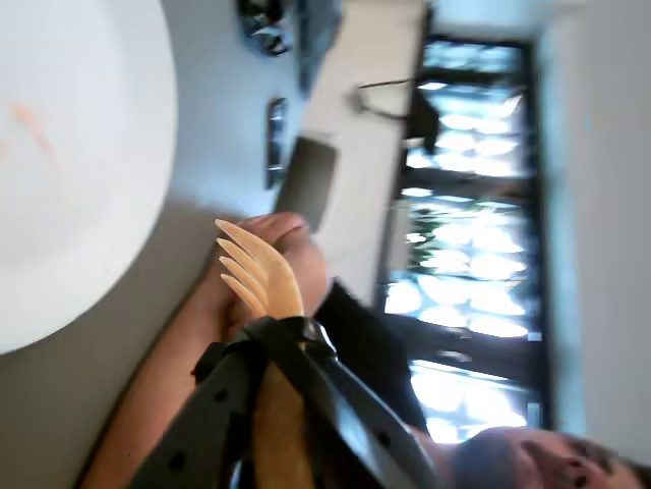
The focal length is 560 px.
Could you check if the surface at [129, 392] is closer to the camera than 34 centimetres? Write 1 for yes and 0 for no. 1
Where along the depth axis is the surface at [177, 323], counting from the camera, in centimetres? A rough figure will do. 27 centimetres
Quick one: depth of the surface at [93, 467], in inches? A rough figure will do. 8 inches
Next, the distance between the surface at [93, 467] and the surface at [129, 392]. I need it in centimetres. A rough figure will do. 5 centimetres
